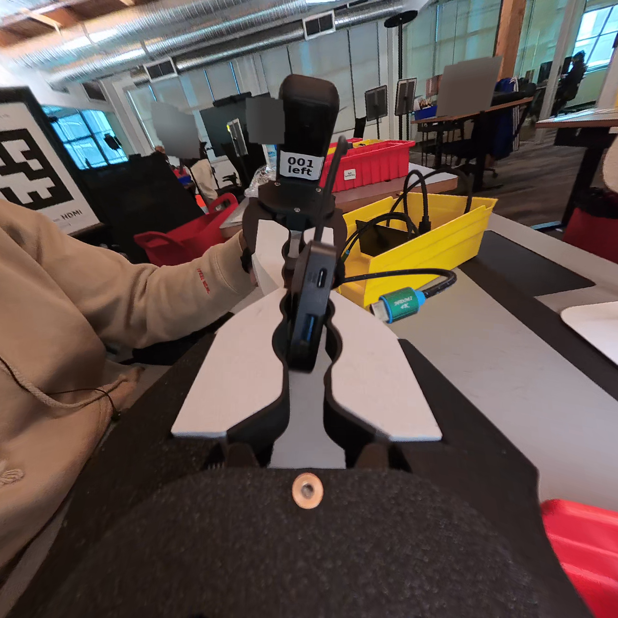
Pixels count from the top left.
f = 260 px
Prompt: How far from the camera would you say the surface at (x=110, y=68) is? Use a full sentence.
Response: Judging by eye, the surface at (x=110, y=68) is 14.9 feet from the camera.

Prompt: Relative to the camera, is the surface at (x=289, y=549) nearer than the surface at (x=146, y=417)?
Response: Yes

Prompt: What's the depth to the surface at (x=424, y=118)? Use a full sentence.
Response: Measured from the camera, the surface at (x=424, y=118) is 11.1 feet away.

